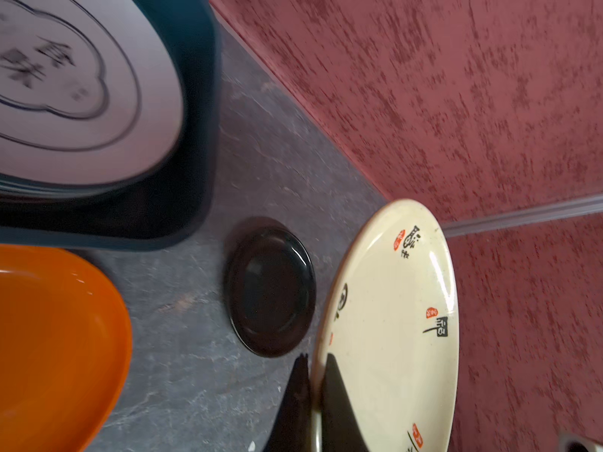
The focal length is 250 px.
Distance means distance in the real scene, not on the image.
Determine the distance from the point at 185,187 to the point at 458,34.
0.416 m
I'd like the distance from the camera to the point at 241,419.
0.281 m
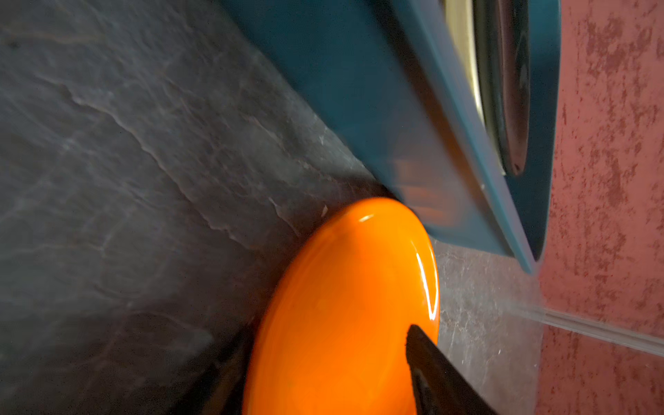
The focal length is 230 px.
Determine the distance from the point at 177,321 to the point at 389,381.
0.122 m
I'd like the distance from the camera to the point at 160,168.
0.077 m
